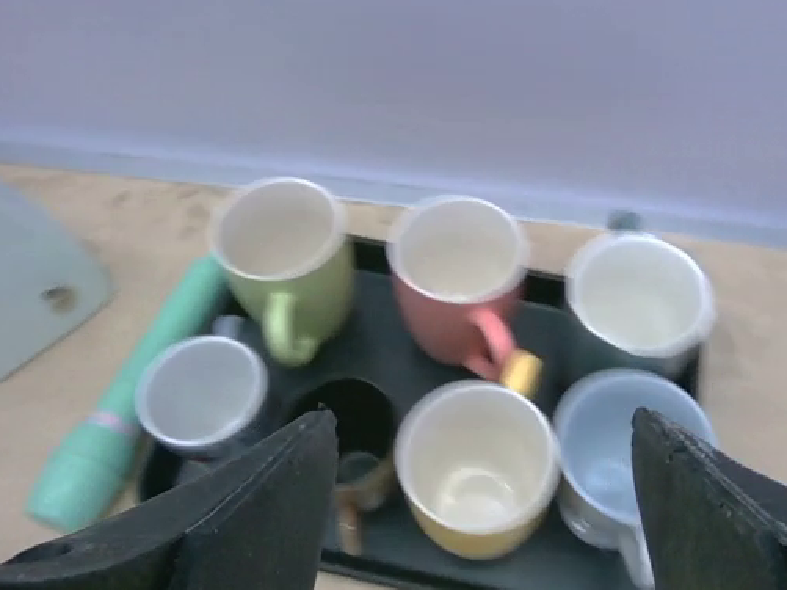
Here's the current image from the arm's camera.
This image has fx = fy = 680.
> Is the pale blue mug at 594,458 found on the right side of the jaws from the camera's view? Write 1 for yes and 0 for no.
1
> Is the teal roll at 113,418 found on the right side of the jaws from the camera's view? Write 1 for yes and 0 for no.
0
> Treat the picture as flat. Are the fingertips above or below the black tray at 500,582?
Above.
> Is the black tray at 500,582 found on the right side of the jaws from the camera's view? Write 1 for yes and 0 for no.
1
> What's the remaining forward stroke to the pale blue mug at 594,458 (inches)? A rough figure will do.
Roughly 6in.
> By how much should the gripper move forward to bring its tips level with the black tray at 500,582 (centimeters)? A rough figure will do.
Roughly 9cm.
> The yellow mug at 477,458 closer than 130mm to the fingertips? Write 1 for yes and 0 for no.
0
